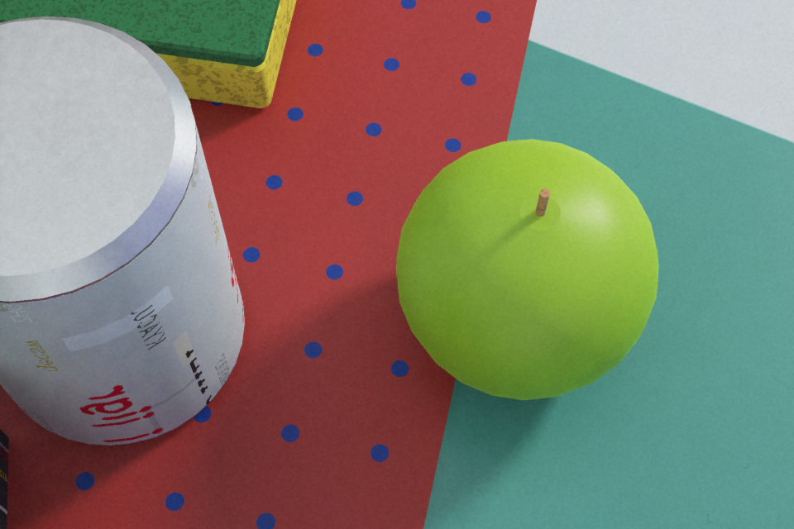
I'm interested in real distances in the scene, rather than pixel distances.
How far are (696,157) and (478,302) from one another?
0.412 feet

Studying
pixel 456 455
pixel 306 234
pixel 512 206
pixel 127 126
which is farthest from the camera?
pixel 306 234

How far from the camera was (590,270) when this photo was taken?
0.298m

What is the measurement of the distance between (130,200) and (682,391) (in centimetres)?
18.2

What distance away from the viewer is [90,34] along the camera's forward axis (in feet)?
0.890

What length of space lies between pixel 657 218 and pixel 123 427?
17.8 cm

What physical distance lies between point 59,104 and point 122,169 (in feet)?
0.076

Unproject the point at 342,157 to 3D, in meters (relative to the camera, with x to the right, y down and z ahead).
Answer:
(-0.018, -0.035, 0.386)

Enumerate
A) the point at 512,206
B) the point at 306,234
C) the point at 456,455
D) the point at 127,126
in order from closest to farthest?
1. the point at 127,126
2. the point at 512,206
3. the point at 456,455
4. the point at 306,234

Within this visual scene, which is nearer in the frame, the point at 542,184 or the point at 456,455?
the point at 542,184

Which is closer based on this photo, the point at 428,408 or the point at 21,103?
the point at 21,103

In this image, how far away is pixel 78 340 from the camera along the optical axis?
0.882ft

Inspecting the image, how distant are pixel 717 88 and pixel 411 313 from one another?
1.291m

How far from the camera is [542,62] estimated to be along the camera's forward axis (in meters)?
0.404

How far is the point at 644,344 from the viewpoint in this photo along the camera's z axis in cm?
35.8

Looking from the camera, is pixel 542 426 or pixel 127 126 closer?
pixel 127 126

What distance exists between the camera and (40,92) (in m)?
0.264

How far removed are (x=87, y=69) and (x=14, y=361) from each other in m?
0.072

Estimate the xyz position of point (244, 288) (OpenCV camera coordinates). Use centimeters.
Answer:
(-4.7, 0.7, 36.5)

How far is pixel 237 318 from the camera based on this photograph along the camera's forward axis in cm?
34.0

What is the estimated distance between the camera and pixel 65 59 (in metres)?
0.268

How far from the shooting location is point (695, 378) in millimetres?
354

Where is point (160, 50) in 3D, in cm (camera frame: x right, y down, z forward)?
(-7.5, -6.7, 37.0)
